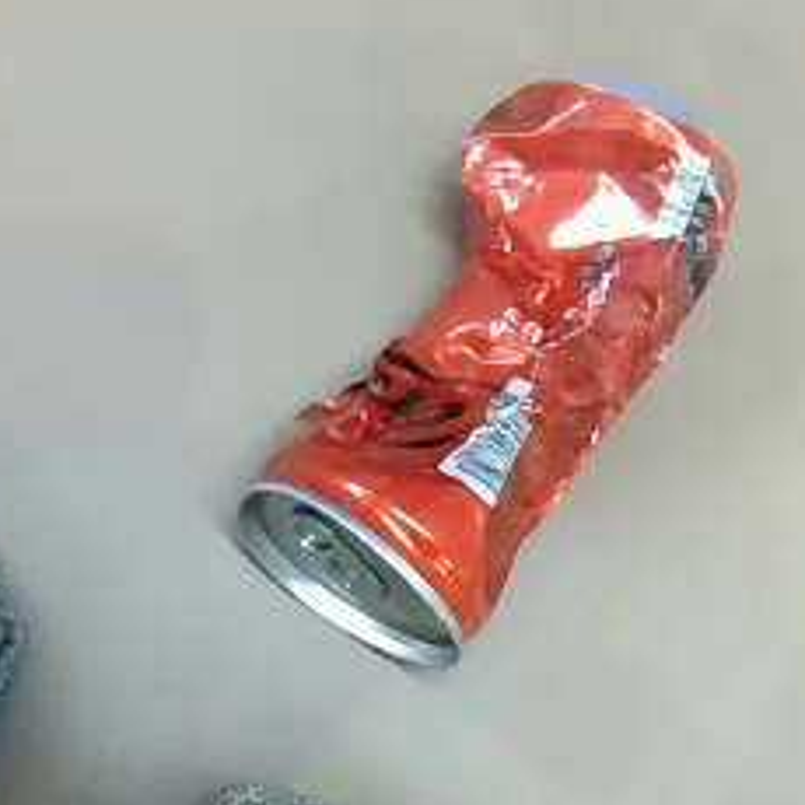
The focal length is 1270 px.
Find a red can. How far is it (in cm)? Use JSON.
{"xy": [505, 376], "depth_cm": 23.6}
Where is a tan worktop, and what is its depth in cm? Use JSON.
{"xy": [166, 12], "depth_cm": 27.6}
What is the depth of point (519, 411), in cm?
23.1
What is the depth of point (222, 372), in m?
0.267
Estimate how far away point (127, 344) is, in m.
0.265
